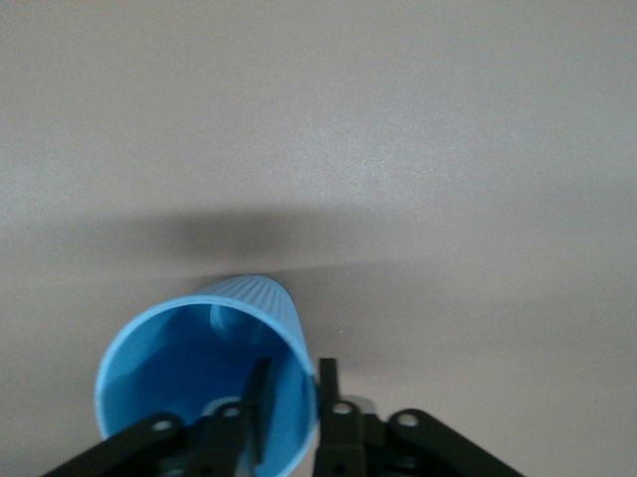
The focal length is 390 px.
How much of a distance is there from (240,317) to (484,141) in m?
0.185

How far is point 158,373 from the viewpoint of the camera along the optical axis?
0.166m

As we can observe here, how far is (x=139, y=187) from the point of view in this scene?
231 millimetres

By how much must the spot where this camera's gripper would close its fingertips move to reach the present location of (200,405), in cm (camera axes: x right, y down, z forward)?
(-4.5, 1.7, 1.2)

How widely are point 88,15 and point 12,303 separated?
180mm

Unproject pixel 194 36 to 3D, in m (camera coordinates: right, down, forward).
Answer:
(-0.073, -0.118, 0.221)

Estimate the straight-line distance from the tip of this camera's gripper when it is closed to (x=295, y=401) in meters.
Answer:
0.010

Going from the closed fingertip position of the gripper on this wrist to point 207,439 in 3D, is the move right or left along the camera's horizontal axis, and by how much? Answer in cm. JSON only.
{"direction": "left", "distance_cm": 1.9}

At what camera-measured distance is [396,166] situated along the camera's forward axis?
0.235m

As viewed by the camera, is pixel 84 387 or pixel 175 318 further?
pixel 84 387

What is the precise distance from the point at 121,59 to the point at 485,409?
0.318m

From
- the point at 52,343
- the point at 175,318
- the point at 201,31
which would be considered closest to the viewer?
the point at 175,318

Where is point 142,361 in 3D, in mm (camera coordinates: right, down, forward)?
(-73, 49, 156)

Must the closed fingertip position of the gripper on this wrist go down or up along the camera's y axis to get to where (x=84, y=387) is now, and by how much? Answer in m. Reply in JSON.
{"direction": "down", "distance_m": 0.036}

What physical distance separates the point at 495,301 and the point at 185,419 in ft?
0.637

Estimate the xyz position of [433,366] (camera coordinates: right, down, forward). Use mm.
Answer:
(74, 83, 253)

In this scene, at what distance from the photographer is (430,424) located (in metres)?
0.107

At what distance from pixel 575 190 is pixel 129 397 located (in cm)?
26.8

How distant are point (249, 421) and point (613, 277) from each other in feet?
0.830

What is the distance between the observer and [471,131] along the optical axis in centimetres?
23.3

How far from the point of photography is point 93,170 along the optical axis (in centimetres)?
22.9

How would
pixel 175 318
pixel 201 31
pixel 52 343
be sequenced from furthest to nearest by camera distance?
pixel 52 343, pixel 201 31, pixel 175 318

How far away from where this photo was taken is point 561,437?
263 mm

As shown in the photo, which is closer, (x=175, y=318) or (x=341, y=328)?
(x=175, y=318)

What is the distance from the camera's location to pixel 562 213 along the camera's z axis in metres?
0.242

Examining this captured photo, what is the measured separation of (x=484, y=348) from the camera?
0.828ft
